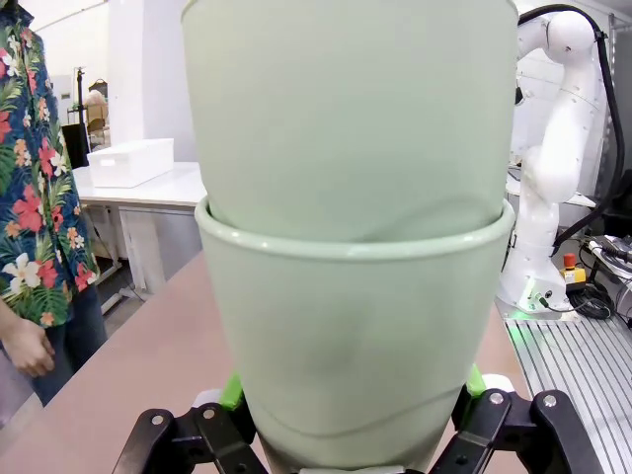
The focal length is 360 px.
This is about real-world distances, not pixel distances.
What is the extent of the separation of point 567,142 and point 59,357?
3.904 feet

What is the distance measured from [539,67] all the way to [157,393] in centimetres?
404.0

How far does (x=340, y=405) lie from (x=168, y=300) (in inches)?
22.13

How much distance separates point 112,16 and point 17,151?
5.314 feet

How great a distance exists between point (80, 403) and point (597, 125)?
449.3 cm

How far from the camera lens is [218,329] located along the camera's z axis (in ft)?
1.69

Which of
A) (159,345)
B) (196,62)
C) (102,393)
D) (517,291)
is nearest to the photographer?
(196,62)

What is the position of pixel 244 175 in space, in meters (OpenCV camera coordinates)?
(-0.014, -0.013, 0.065)

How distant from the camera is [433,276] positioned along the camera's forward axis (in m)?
0.07

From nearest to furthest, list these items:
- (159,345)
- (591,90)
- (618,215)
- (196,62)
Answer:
(196,62) → (159,345) → (591,90) → (618,215)

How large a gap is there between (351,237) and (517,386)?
466mm

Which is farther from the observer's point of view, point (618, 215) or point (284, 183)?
point (618, 215)

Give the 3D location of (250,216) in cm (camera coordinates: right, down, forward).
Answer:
(-1.3, -0.5, 6.8)

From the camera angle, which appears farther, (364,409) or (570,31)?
(570,31)

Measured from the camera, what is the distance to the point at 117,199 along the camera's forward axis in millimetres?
1177

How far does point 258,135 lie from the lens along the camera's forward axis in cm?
6.0

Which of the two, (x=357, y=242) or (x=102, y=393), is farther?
(x=102, y=393)

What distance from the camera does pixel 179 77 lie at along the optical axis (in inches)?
76.14

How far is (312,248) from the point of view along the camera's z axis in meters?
0.06

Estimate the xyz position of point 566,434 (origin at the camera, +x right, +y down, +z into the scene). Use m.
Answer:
(0.064, 0.049, 0.066)

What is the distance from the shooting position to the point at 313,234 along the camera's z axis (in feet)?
0.21

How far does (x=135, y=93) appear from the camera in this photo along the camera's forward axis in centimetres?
162.8

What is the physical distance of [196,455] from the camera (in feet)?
0.29
